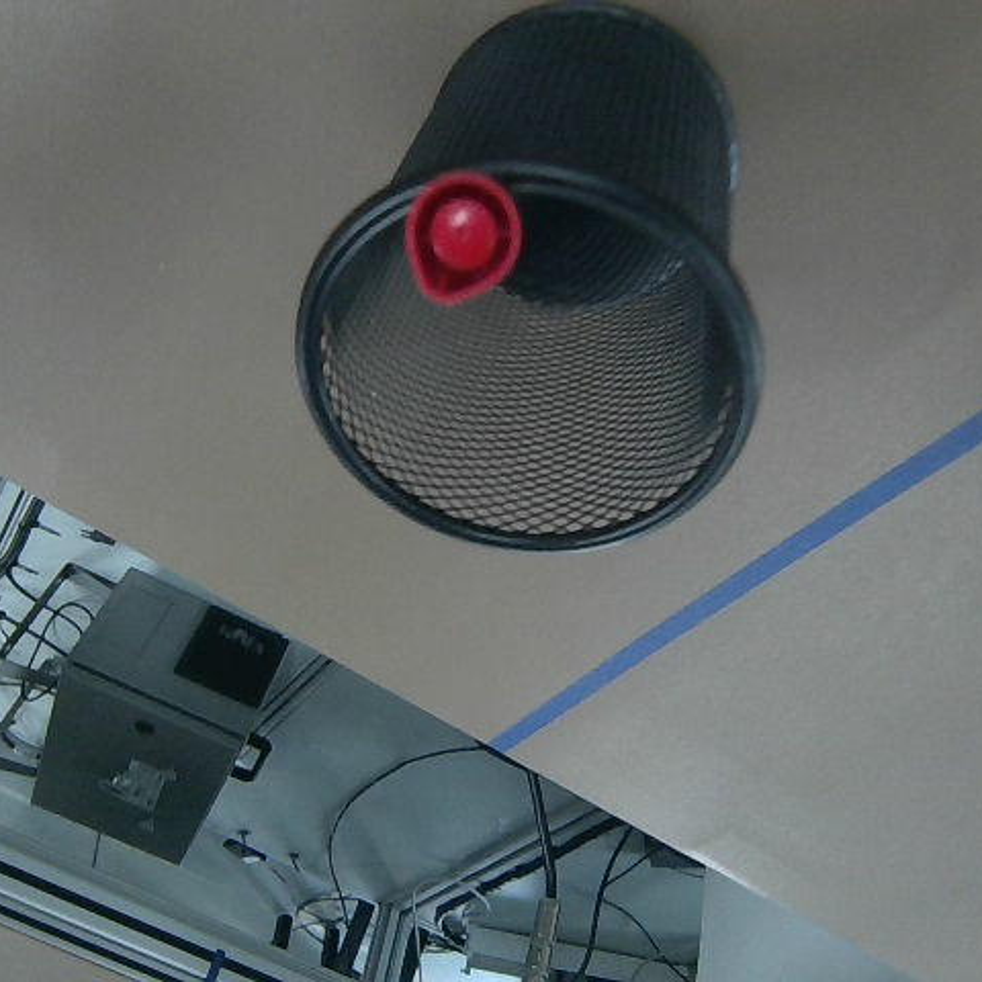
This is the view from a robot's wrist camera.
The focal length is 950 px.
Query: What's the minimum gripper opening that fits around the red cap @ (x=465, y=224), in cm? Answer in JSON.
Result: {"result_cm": 1.9}
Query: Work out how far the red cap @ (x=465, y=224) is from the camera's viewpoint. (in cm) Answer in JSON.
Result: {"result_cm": 15.7}
